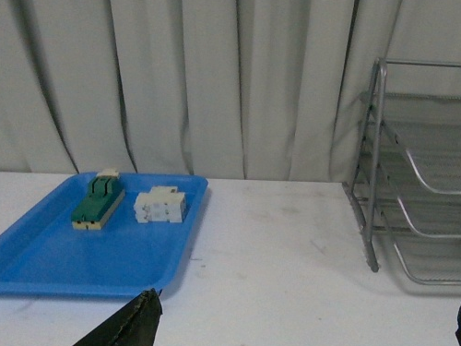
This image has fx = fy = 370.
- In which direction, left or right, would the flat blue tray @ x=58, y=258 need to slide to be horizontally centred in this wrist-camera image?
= right
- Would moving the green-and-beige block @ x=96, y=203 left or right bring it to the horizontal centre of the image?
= right
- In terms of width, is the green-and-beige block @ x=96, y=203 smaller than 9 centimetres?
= Yes
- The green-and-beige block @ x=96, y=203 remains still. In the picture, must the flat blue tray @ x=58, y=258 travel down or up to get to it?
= up
